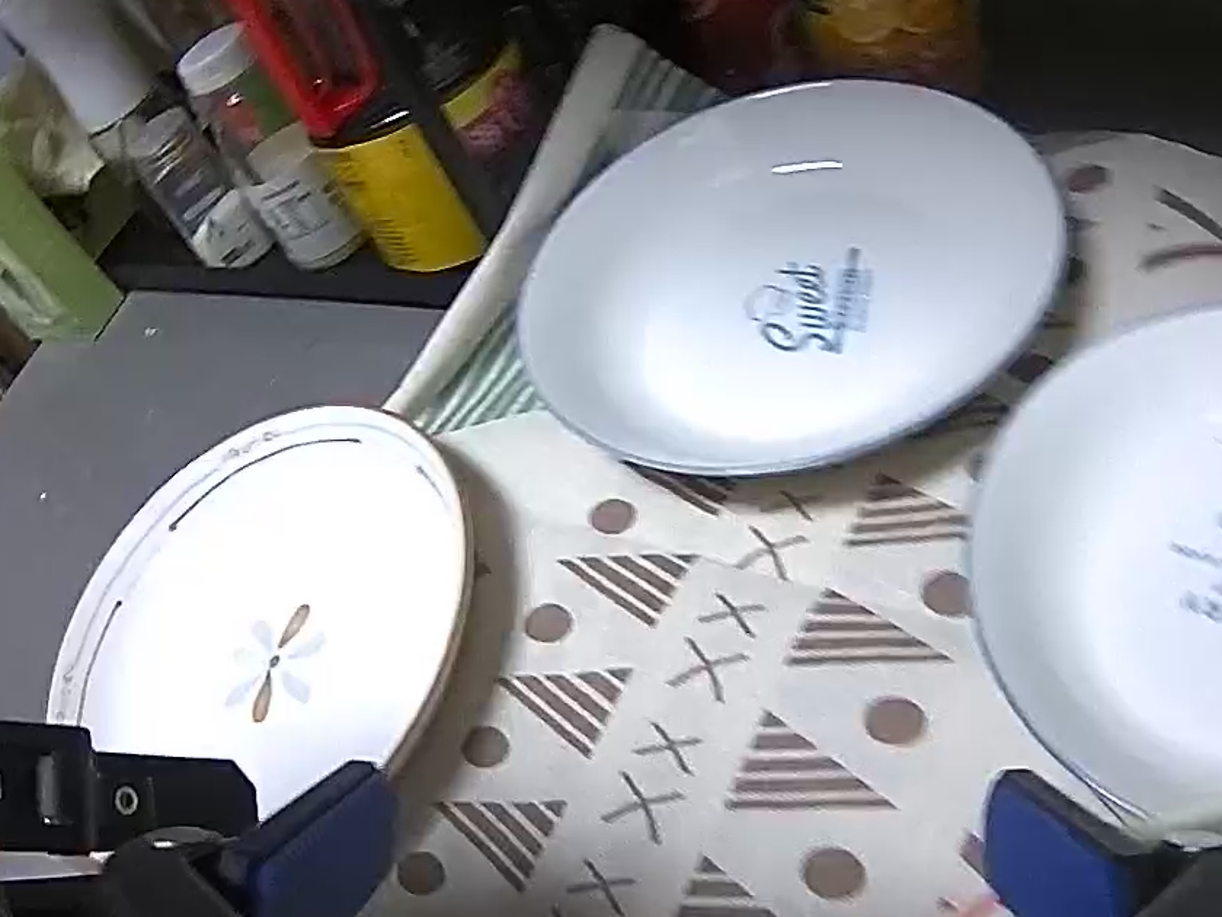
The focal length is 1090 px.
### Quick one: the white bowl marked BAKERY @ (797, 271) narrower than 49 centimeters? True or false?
True

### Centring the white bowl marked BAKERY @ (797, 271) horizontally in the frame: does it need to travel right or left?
Left

